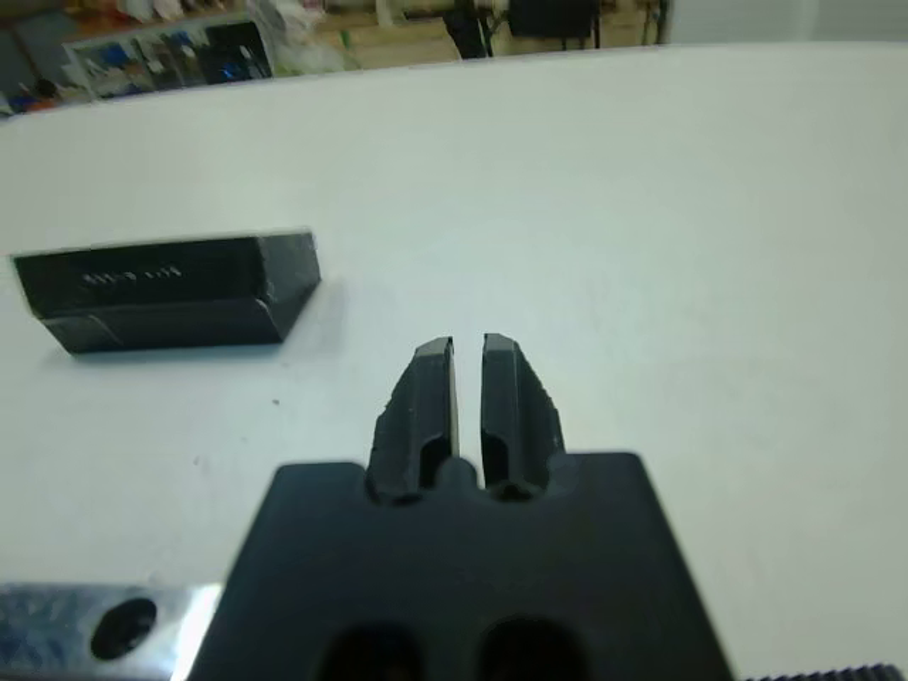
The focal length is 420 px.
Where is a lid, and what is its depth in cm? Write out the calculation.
Location: (156, 270)
Edge pixels: (164, 241), (172, 347)
Size in pixels = √((172 − 164)² + (347 − 241)²) = 106 px
Real size ≈ 5.5 cm
Depth = focal length × real size / size in pixels = 420 × 5.5 / 106 = 21.8 cm
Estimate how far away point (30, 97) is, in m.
2.877
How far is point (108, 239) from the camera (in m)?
0.320
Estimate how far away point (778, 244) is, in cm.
23.3
